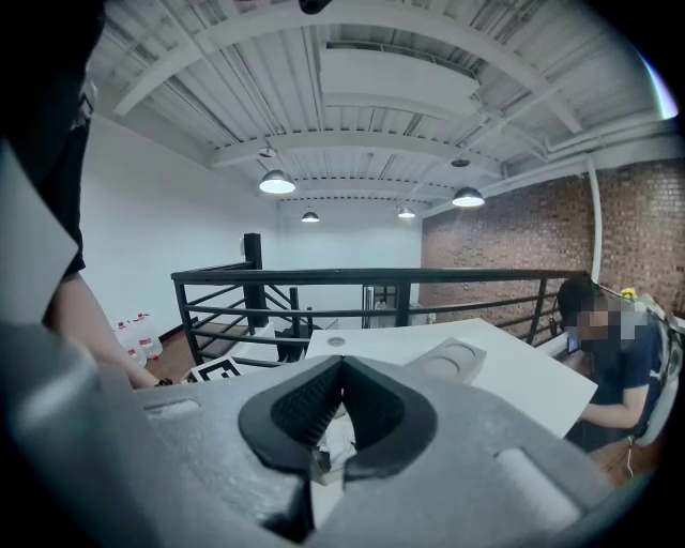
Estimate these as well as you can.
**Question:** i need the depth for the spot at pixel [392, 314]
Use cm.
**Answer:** 83 centimeters

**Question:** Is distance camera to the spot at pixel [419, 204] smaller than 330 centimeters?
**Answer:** no

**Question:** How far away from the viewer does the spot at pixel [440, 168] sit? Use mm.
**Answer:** 2795 millimeters

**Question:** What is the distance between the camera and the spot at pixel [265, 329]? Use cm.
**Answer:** 198 centimeters

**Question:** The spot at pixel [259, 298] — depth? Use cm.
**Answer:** 188 centimeters

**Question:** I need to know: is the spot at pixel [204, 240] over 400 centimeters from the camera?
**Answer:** no

